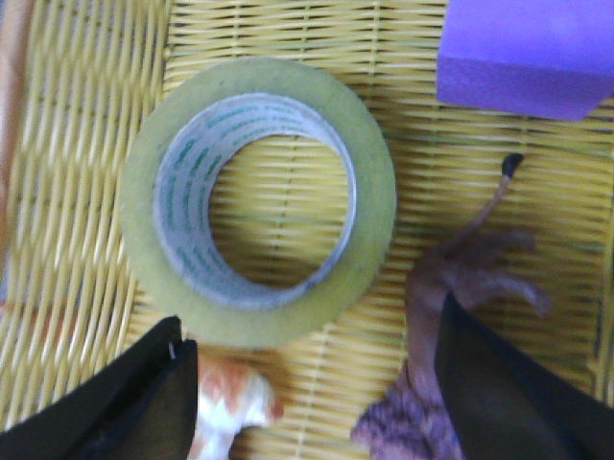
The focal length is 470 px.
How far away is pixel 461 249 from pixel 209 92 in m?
0.124

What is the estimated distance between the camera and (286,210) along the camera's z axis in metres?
0.233

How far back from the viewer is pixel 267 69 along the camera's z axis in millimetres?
189

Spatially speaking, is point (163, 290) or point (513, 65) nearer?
point (513, 65)

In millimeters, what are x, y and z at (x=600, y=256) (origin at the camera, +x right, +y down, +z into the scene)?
(123, 16, 199)

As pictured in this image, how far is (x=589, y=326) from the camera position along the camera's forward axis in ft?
0.640

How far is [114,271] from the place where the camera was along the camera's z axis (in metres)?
0.237

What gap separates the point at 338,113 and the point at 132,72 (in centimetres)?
12.0

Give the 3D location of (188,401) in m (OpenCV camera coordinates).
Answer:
(-0.027, 0.042, 0.109)

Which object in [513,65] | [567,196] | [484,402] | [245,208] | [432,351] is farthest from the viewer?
[245,208]

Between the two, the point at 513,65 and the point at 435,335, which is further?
the point at 435,335

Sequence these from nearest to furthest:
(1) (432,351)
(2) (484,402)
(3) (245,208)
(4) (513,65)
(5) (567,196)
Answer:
(2) (484,402)
(4) (513,65)
(1) (432,351)
(5) (567,196)
(3) (245,208)

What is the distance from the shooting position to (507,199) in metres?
0.212

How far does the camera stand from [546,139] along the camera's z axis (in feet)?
0.696

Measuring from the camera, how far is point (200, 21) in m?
0.250

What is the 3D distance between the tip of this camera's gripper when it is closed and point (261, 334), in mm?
66

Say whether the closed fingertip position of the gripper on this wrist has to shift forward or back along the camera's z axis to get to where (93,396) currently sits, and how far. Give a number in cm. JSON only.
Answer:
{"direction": "back", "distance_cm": 3.7}

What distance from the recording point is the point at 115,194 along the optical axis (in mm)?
239

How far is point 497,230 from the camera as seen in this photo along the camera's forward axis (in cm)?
20.8

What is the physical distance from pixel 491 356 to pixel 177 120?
5.95 inches

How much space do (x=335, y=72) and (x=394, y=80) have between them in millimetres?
30

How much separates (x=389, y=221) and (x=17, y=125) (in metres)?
0.164

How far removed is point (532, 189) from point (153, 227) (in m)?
0.164

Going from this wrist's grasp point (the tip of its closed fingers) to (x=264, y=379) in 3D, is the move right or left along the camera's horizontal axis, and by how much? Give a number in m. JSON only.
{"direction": "left", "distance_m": 0.020}

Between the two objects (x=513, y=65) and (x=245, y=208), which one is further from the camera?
(x=245, y=208)

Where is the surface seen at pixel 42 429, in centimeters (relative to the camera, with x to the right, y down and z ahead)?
(-3.8, 3.1, 7.0)

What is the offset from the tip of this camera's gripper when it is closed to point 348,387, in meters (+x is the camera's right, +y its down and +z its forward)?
(0.017, 0.045, 0.099)
